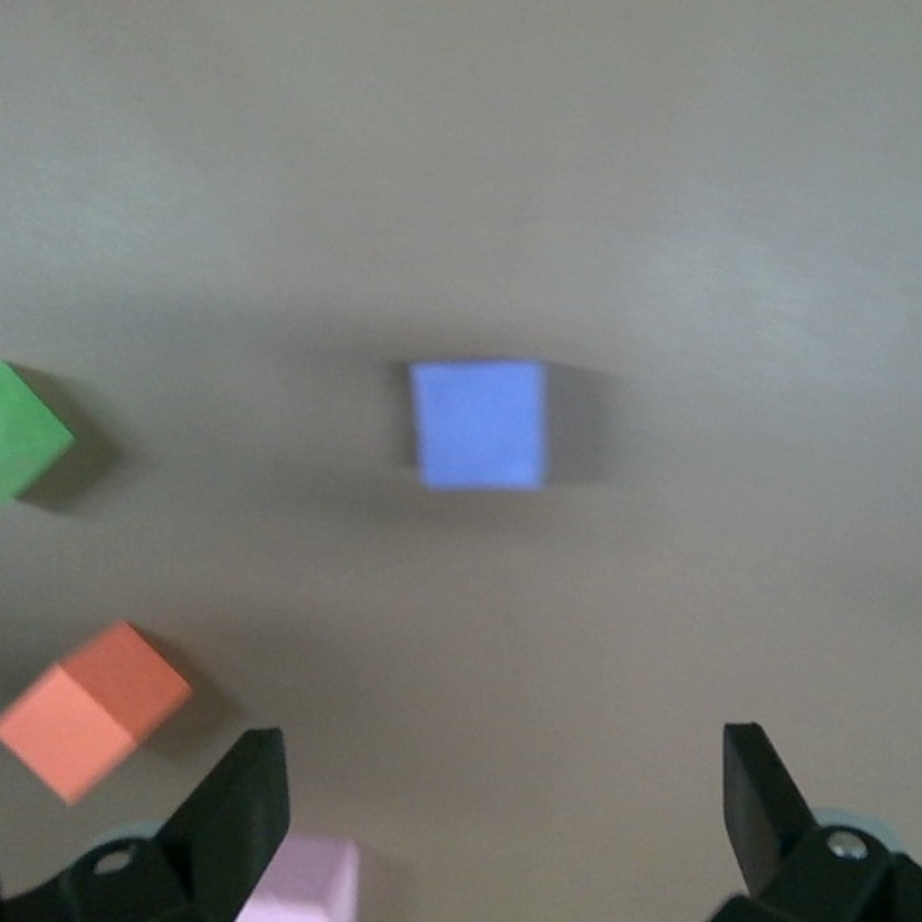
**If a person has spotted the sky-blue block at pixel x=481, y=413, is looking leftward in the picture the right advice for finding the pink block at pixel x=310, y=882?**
Yes

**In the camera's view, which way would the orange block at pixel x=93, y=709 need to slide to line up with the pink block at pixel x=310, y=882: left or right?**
Right

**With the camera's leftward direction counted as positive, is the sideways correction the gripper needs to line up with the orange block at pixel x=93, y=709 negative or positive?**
Positive

